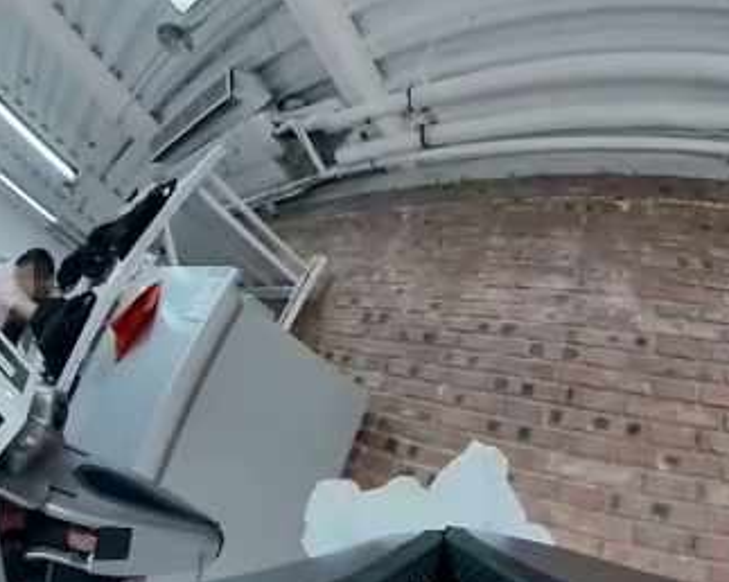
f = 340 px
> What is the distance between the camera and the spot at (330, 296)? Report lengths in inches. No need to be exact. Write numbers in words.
fifty-four inches
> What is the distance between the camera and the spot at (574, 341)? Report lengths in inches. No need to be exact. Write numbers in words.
twenty-nine inches
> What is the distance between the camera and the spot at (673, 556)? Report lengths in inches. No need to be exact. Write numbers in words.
fourteen inches
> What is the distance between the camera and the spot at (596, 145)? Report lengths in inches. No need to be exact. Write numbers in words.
thirty-six inches
